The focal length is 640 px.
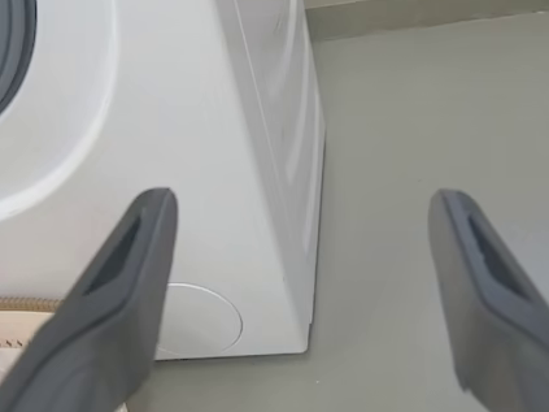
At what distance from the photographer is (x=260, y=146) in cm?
48.5

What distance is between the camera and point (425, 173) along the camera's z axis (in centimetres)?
81.5

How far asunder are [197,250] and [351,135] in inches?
16.92

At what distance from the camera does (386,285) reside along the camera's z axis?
69.3 centimetres

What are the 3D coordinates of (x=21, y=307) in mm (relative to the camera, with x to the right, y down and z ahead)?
(-226, 89, 589)

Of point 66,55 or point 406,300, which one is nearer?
point 66,55

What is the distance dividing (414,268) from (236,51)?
1.180ft

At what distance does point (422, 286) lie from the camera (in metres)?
0.679

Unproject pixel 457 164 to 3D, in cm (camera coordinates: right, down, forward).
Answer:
(23.4, -5.4, 81.5)

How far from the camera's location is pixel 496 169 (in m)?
0.795

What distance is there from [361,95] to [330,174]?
0.202 m

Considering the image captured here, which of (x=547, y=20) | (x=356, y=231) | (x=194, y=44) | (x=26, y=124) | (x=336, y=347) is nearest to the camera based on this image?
(x=194, y=44)

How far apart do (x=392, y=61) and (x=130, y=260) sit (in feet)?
3.353

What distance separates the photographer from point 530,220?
2.353 feet

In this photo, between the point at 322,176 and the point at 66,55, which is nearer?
the point at 66,55

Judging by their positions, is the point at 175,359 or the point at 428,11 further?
the point at 428,11

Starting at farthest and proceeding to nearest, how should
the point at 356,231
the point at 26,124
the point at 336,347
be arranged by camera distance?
the point at 356,231 → the point at 336,347 → the point at 26,124

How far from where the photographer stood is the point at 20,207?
0.536 meters

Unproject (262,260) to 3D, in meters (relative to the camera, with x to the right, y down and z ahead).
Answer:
(-0.010, 0.044, 0.544)

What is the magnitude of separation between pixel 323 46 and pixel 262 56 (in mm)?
660

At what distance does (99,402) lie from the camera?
0.074 m

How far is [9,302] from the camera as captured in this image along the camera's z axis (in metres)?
0.593

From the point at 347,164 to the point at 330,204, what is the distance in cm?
7.9
